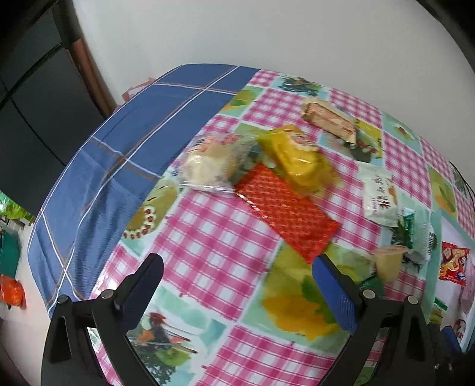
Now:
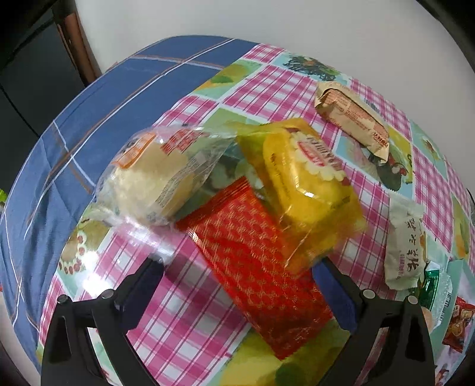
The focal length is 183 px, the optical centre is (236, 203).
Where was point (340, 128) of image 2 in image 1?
[321, 128]
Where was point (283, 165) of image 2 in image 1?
[285, 148]
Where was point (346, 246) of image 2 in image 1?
[331, 197]
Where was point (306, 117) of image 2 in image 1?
[297, 124]
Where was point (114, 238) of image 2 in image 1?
[180, 205]
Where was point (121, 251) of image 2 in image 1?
[187, 212]
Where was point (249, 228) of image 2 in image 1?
[270, 186]
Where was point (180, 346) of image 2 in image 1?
[232, 269]
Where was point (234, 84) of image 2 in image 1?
[247, 105]
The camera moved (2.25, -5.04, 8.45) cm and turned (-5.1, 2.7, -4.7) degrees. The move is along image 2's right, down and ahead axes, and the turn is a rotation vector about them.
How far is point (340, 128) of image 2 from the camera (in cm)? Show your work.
Same point in image 1: (321, 128)
Lens distortion: too large to triangulate
Depth ≈ 15.6 cm
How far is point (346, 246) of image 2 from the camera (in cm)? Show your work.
Same point in image 1: (331, 197)
Lens distortion: too large to triangulate
Depth ≈ 12.1 cm
